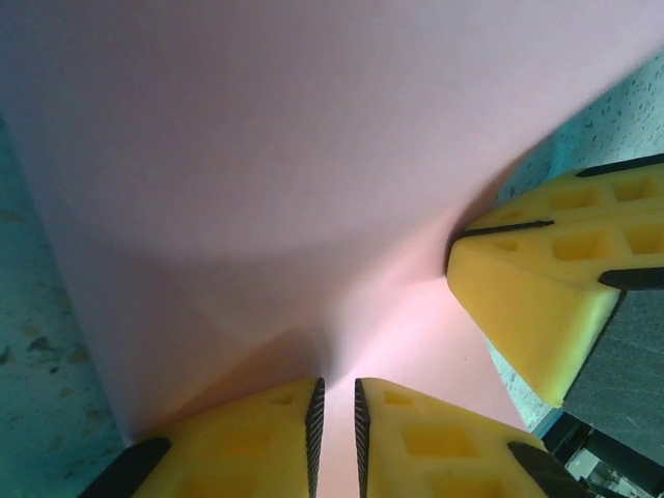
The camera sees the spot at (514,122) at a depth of 10.0 centimetres.
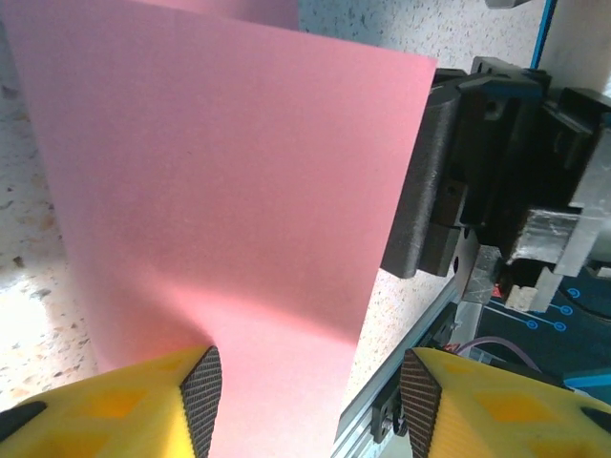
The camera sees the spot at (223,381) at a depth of 9.2 centimetres.
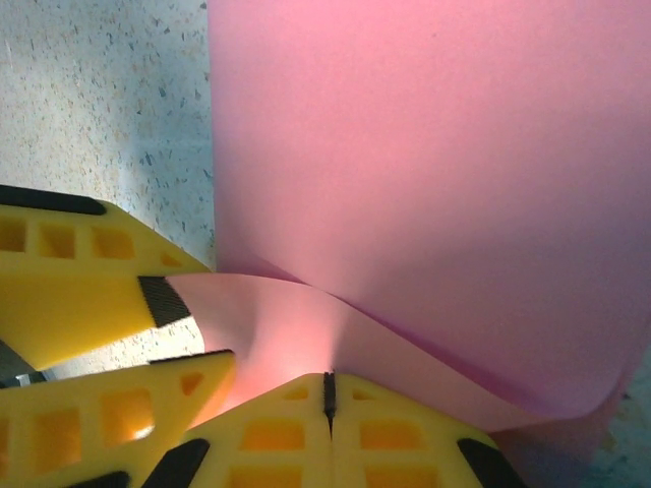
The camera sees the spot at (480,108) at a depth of 5.8 centimetres.
